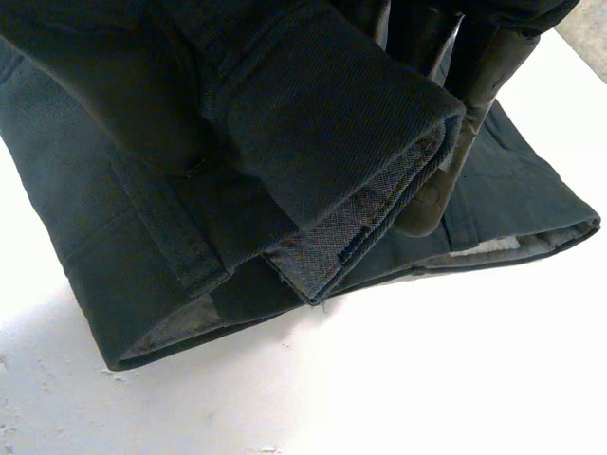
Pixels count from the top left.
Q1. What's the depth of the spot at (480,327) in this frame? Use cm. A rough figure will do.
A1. 23 centimetres

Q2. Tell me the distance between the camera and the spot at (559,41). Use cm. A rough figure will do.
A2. 57 centimetres

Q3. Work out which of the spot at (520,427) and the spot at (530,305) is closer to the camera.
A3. The spot at (520,427)

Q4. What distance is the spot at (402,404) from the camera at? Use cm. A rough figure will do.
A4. 18 centimetres

